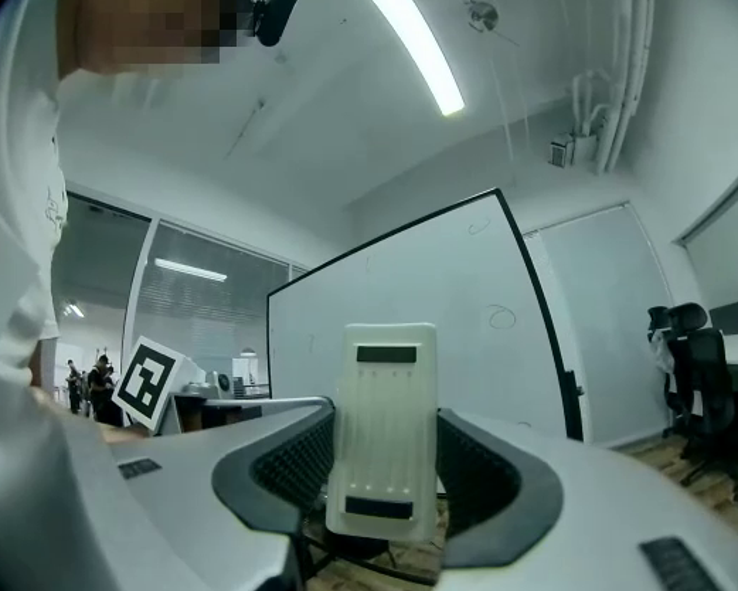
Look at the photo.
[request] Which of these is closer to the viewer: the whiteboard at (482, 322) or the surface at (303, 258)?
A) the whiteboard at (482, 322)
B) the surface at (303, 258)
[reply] A)
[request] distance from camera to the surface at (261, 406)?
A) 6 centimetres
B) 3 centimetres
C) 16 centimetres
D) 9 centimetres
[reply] C)
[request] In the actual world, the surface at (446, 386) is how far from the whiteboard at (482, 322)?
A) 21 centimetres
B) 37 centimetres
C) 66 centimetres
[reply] A)
